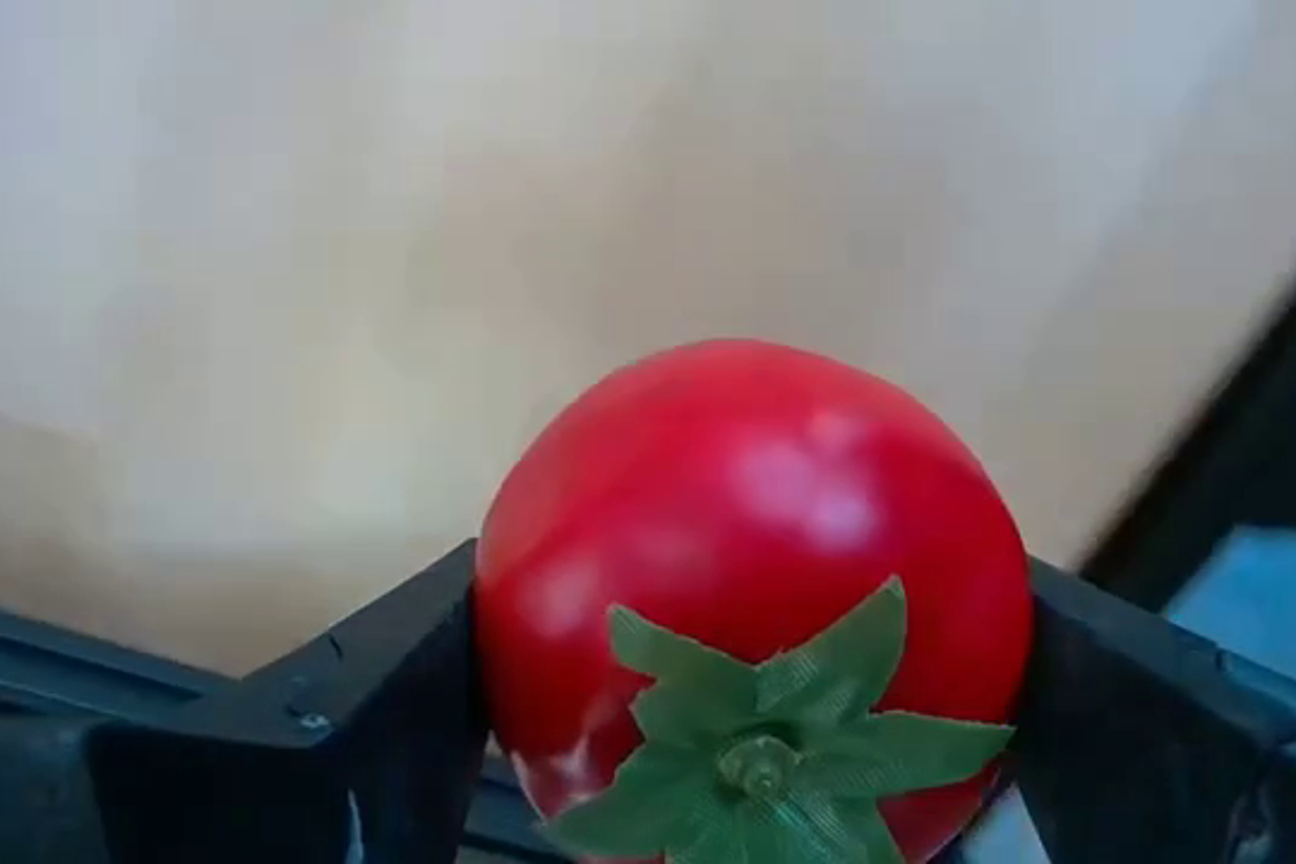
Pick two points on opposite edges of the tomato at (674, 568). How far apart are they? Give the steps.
Real span ~ 5.7 cm
Edge pixels: (476, 610), (1000, 501)
Span in the image = sqrt((1000 - 476)**2 + (610 - 501)**2) = 535 px
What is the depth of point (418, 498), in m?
0.202
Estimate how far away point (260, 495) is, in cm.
20.0
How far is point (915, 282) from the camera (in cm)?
17.8
